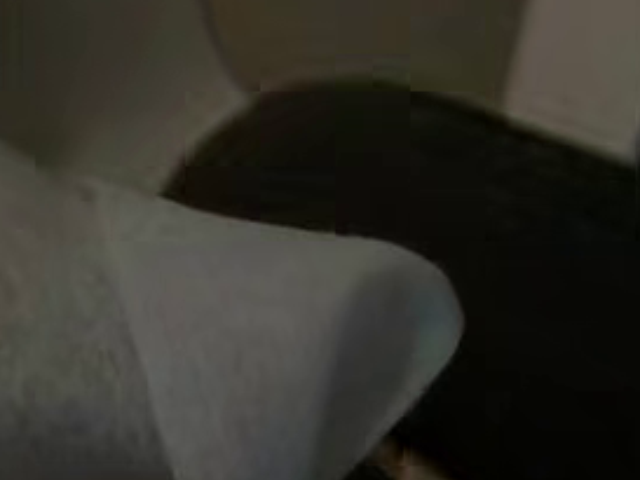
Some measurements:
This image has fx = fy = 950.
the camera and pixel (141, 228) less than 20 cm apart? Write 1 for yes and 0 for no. 1
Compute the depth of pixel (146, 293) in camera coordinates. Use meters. Roughly 0.091 m
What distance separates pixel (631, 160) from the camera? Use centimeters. Roughly 49.1 cm
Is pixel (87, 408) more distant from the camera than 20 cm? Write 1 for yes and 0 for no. 0
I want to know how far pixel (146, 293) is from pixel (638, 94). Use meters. Roughly 0.434 m
